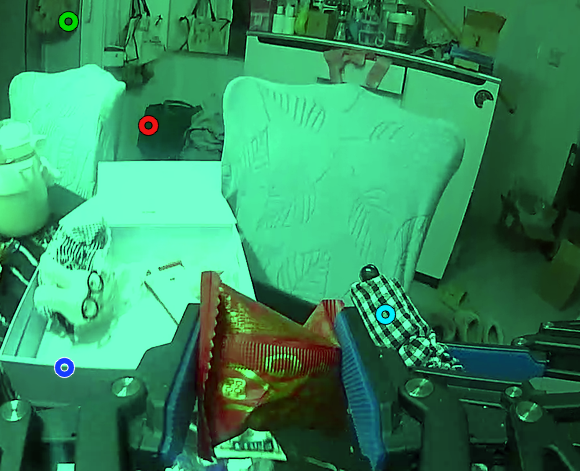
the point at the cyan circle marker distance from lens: 160mm
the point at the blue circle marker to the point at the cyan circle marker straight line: 232mm
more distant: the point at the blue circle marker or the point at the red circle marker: the point at the red circle marker
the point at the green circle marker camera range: 1618mm
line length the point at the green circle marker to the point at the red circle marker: 805mm
